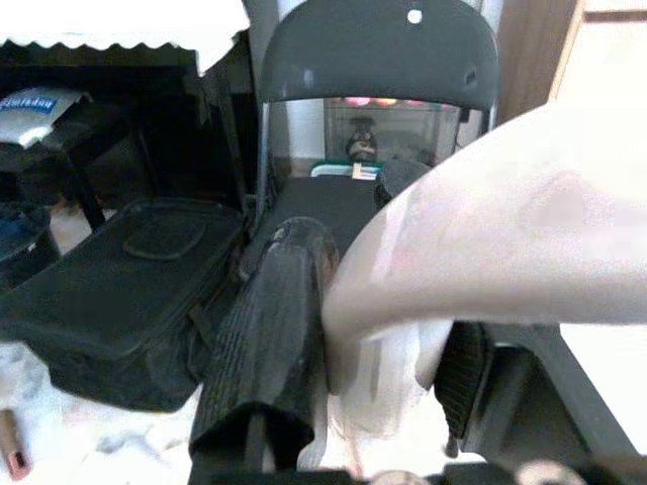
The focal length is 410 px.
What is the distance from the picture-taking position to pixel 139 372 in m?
0.769

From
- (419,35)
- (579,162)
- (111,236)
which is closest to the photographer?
(579,162)

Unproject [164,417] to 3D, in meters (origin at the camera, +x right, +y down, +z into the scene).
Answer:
(-0.331, 0.377, 0.854)

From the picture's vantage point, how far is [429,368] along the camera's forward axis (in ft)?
0.231

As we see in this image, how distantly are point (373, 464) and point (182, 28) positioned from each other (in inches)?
31.65

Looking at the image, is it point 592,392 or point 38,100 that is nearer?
point 592,392

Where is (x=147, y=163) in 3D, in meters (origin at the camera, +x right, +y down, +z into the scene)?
(-0.490, -0.208, 1.141)

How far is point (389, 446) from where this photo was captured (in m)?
0.082

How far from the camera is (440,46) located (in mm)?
671

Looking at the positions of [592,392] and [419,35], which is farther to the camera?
[419,35]

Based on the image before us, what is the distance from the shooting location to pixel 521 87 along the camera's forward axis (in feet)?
3.229

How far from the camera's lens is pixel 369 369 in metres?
0.067

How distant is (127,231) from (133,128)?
0.291 meters

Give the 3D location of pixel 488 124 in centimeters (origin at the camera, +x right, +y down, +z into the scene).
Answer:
(27.8, -18.9, 68.2)

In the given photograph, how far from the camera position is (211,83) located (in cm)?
87.5

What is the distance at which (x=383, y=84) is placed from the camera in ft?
2.313

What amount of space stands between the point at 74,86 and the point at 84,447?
81.6 centimetres

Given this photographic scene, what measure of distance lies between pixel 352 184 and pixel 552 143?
2.524 feet

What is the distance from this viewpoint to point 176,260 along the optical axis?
0.901 m

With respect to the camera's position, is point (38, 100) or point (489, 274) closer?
point (489, 274)

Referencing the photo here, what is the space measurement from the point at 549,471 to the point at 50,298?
37.61 inches

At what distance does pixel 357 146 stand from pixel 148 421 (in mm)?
984

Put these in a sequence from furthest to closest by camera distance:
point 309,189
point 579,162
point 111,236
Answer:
point 111,236 → point 309,189 → point 579,162
